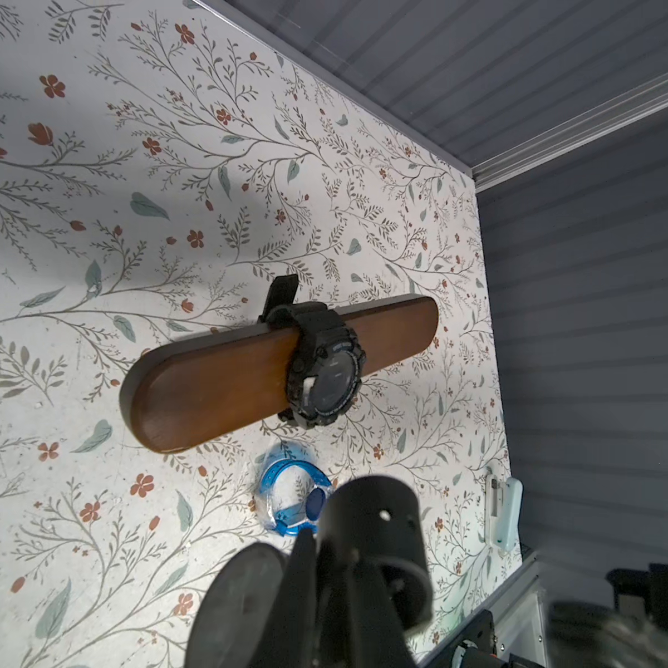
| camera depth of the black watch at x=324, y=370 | 0.202 m |
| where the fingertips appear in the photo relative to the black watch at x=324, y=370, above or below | below |
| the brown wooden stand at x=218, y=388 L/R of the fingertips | left |
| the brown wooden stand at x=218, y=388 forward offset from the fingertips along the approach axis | 0.083 m |
